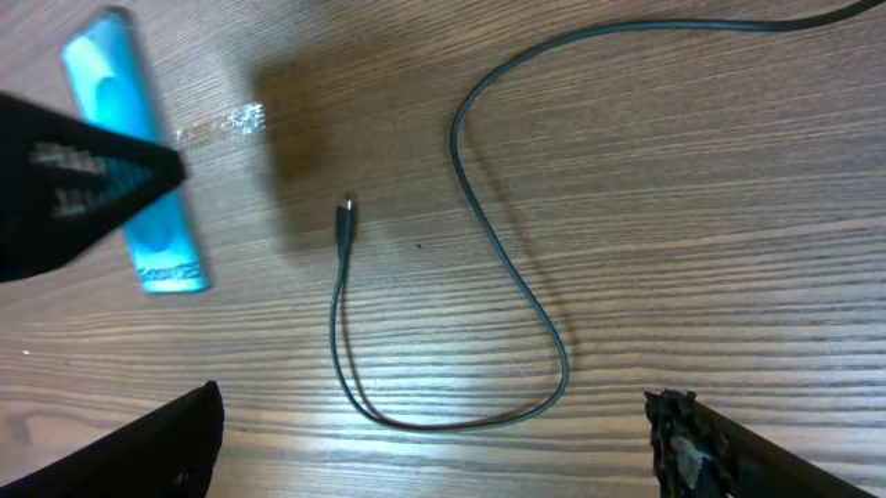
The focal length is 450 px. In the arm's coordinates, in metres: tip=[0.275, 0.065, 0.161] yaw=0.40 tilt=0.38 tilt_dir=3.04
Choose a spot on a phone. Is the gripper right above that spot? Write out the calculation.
Phone: at (100, 54)
Going straight down, the gripper lands at: (541, 238)
Offset right in the image: about -0.215 m
Offset up in the image: about 0.096 m
Image right, in the arm's axes = (cos(yaw), sin(yaw)) = (cos(0.40), sin(0.40)) = (0.921, 0.389)
Image up, in the arm's axes = (-sin(yaw), cos(yaw)) = (-0.389, 0.921)
Move = offset right * image right + offset up * image up = -0.215 * (0.921, 0.389) + 0.096 * (-0.389, 0.921) = (-0.235, 0.005) m
New position = tip + move = (0.275, 0.065) + (-0.235, 0.005) = (0.040, 0.070) m
Length of the move = sqrt((-0.235)^2 + 0.005^2) = 0.235 m
Lined up (within 0.02 m)? 0.235 >= 0.02, so no
